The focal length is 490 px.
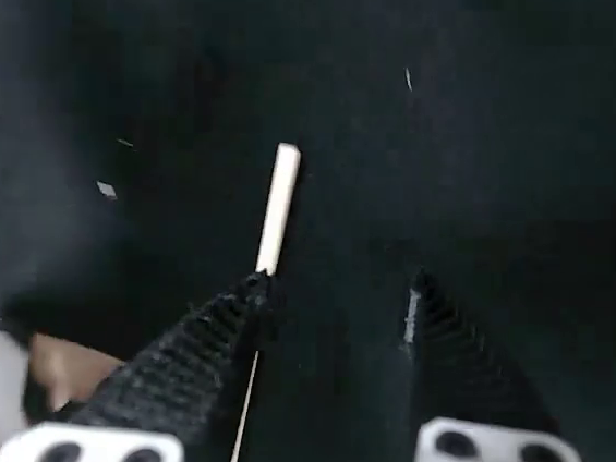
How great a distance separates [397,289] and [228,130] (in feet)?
0.241

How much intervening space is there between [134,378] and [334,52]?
0.102 meters

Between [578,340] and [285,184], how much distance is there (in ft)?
0.323

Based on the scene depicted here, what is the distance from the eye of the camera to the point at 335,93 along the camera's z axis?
0.146 meters

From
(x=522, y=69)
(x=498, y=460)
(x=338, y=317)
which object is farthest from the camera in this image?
(x=338, y=317)

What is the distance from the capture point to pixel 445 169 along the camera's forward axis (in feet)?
0.471

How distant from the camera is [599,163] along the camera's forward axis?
134 mm

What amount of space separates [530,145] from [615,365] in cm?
6.9

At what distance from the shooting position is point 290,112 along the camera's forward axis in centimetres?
15.0

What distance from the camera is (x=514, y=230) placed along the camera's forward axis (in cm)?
14.3

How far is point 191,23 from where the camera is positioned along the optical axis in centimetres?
15.2

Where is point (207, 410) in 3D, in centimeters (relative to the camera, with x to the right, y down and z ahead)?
(-1.8, 3.1, 8.9)

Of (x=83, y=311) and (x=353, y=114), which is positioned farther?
(x=83, y=311)

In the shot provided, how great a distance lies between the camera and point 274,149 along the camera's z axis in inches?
6.08

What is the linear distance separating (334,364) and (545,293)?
2.74 inches

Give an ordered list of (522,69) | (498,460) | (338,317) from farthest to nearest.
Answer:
(338,317) > (522,69) > (498,460)

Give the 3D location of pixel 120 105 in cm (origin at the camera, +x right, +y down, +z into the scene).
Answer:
(-6.2, -4.2, 16.3)

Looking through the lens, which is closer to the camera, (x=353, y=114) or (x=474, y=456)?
(x=474, y=456)

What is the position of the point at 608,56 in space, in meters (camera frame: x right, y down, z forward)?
(0.078, -0.046, 0.128)

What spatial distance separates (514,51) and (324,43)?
5.2 cm

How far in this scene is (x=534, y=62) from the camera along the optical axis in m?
0.132

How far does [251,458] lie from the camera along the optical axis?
0.185 meters

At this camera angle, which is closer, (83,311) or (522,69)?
(522,69)
